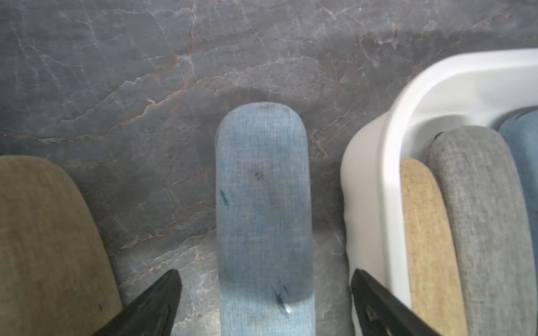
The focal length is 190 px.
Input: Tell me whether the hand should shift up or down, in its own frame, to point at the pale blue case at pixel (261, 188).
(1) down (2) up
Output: 2
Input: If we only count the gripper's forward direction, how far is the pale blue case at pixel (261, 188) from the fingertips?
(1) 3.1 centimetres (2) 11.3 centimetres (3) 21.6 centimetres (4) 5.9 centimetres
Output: 1
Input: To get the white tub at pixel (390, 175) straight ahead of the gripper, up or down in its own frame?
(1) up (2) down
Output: 1
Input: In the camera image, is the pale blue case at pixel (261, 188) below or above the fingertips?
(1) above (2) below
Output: 1
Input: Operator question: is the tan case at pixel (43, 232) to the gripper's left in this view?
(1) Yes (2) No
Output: 1
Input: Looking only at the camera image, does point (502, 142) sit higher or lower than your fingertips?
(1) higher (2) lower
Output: 1
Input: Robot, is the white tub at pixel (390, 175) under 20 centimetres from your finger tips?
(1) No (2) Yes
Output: 2
